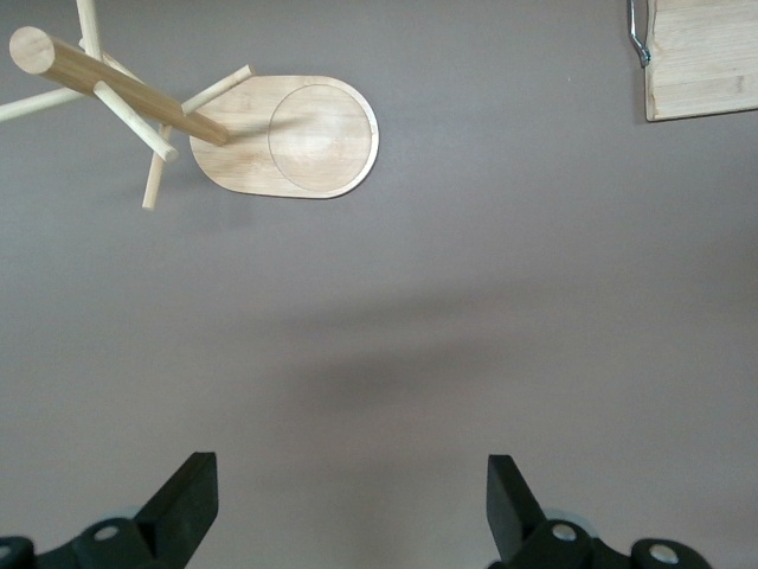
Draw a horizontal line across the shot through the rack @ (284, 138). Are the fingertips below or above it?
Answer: In the shot, the fingertips are below the rack @ (284, 138).
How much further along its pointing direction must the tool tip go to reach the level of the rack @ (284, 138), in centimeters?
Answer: The rack @ (284, 138) is 38.2 centimeters ahead.
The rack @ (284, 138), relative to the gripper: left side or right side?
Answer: That's left.
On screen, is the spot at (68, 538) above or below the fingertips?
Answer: In the 2D image, the spot at (68, 538) is below the fingertips.
